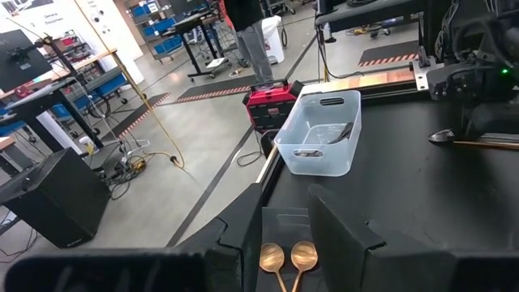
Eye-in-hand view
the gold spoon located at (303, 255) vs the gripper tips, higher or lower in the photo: lower
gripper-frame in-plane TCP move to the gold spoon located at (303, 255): right by 46 millimeters; down by 203 millimeters
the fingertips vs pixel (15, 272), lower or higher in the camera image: higher
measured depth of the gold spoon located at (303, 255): 355 millimeters
